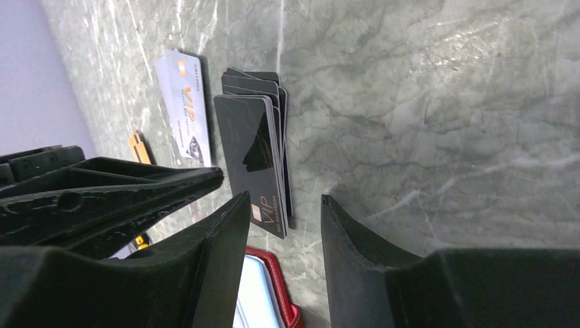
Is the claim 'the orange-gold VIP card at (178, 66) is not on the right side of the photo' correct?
Yes.
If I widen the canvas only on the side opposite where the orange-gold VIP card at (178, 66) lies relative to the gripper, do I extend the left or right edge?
Right.
